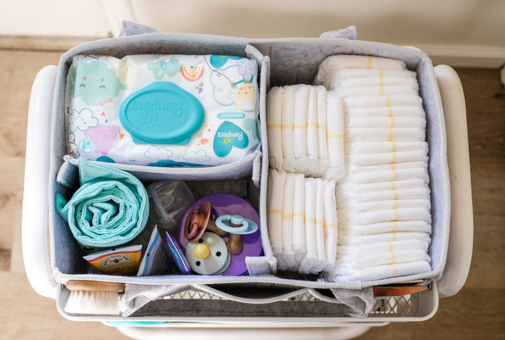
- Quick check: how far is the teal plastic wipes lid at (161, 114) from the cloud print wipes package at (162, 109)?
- 0.2 inches
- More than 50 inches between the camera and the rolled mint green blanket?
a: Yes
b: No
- b
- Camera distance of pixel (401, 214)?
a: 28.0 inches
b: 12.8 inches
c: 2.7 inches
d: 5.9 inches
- a
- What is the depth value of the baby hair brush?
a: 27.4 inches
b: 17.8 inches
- a
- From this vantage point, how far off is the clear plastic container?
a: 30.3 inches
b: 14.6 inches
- a
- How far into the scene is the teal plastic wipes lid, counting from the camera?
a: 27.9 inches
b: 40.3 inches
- a
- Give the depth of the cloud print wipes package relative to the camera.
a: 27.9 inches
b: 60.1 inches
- a
